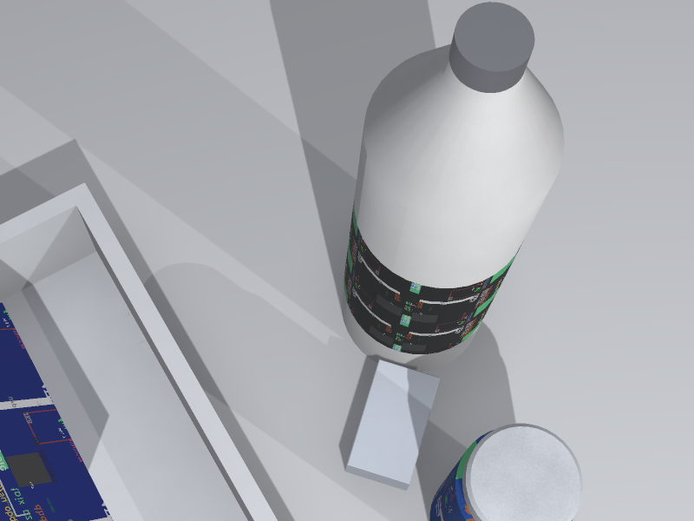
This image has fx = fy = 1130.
camera range to the spot at pixel (388, 433) (centimeters): 65.5
more distant: the block at (393, 425) or the bottle at (447, 189): block
depth reading for the spot at pixel (406, 206) (centimeters): 47.8
estimated depth of the spot at pixel (377, 101) (centimeters): 48.7
Euclidean the bottle at (447, 189)–the block at (393, 425) (centimeters): 23.0
the spot at pixel (119, 399) depth value (centimeters): 67.5
depth reading for the spot at pixel (153, 418) (centimeters): 67.2
the spot at pixel (100, 285) camera distance (centimeters): 70.0
